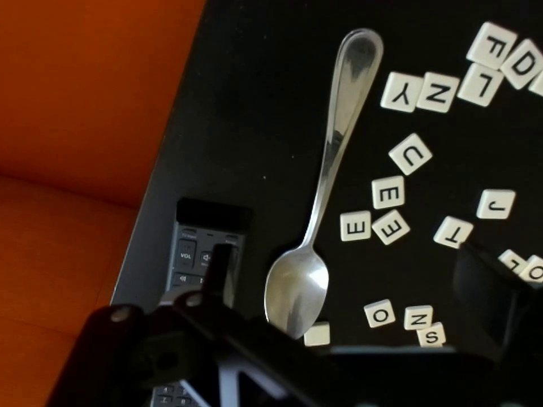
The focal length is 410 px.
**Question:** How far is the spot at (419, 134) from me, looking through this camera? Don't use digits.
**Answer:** Nine inches.

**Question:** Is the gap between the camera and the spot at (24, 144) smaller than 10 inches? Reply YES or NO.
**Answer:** NO.

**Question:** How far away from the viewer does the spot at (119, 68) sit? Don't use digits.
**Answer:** Twenty-four inches.

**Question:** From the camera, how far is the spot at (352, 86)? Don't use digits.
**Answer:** Eight inches.

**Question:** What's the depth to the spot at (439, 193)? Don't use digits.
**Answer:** Ten inches.

